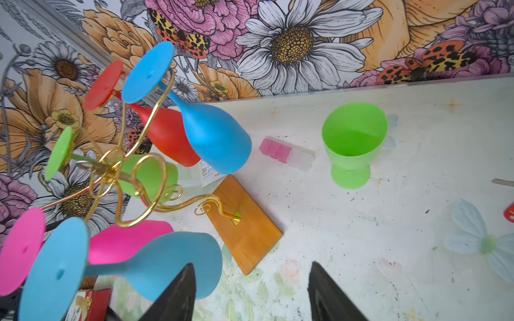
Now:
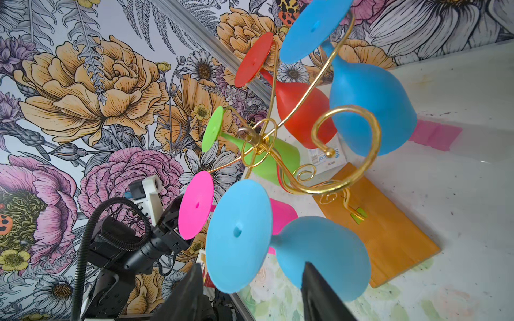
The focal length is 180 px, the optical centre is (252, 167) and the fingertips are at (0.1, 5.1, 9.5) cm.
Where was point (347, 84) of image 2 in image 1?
[192, 121]
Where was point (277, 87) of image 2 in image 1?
[140, 112]
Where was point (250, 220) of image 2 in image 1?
[70, 261]
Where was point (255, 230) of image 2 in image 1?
[74, 271]
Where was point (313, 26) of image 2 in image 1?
[149, 74]
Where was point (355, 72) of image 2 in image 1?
[197, 112]
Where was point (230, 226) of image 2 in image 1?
[53, 269]
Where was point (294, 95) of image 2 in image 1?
[160, 120]
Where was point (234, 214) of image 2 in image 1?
[57, 257]
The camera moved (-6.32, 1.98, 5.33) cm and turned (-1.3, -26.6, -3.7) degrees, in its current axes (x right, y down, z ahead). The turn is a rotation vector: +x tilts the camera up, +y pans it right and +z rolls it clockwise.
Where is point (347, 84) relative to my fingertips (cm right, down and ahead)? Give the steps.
Same point in image 1: (192, 121)
Lens distortion: small
With the camera's turn undone = (192, 121) rotated by (1.3, 26.6, 3.7) degrees = (281, 117)
Disparity in x = 281 - 347 = -66 px
Pixels from centre = 281 - 252 = 29 px
Depth = (focal length * move right - pixels from centre * move ahead) / disparity = (180 * (-6.32) - 29 * 5.33) / (-66) = (-1137.6 - 154.57) / (-66) = -1292.17 / (-66) = 19.6 cm
Right of the camera: about 10.4 cm
Down from the camera: about -8.5 cm
Offset = (right, down, depth) - fingertips = (10.4, -8.5, 19.6) - (0.1, 5.1, 9.5) = (10.3, -13.6, 10.1) cm
Between the fingers? no
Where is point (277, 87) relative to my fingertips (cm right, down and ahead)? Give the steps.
Same point in image 1: (140, 112)
Lens distortion: small
With the camera's turn undone = (140, 112) rotated by (1.3, 26.6, 3.7) degrees = (238, 112)
Disparity in x = 238 - 277 = -39 px
Pixels from centre = 238 - 252 = -14 px
Depth = (focal length * move right - pixels from centre * move ahead) / disparity = (180 * (-6.32) - (-14) * 5.33) / (-39) = (-1137.6 - (-74.62)) / (-39) = -1062.98 / (-39) = 27.3 cm
Right of the camera: about 3.8 cm
Down from the camera: about -11.4 cm
Offset = (right, down, depth) - fingertips = (3.8, -11.4, 27.3) - (0.1, 5.1, 9.5) = (3.7, -16.5, 17.8) cm
Between the fingers? no
